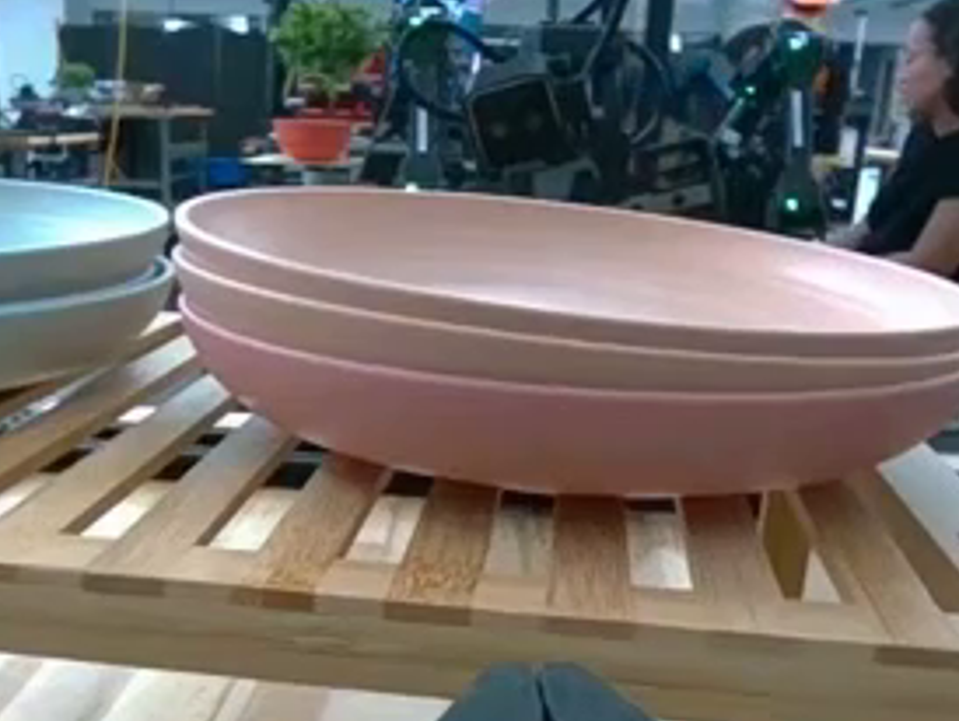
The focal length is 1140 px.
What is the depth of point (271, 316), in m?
0.221
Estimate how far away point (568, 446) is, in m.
0.221
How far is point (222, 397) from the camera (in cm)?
32.5
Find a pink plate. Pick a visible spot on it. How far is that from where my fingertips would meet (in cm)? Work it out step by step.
Where the fingertips would meet: at (547, 718), depth ≈ 11.0 cm
Pink plate: at (453, 425), depth ≈ 21.9 cm
Forward = object depth − fingertip depth = 21.9 − 11.0 = 10.9 cm
Right of the fingertips ≈ -0.8 cm
Down from the fingertips ≈ -3.7 cm
Distance = √(forward² + right² + down²) = √(10.9² + (-0.8)² + (-3.7)²) = 11.5 cm
